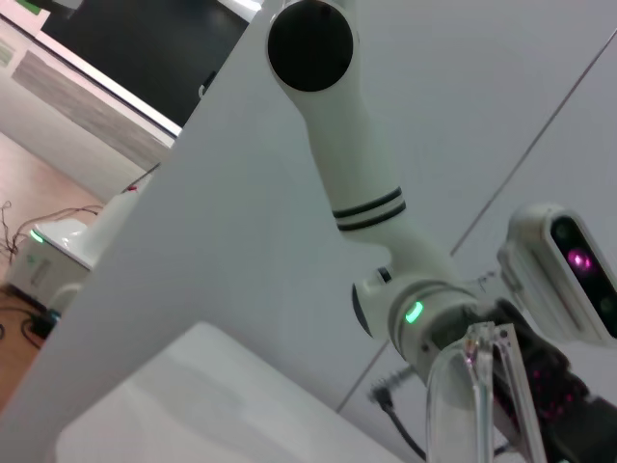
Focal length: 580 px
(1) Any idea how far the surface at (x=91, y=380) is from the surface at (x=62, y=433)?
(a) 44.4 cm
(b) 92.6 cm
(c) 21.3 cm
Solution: a
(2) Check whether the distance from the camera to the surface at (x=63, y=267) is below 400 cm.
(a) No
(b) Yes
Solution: b
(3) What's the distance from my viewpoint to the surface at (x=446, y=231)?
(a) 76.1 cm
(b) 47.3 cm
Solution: a
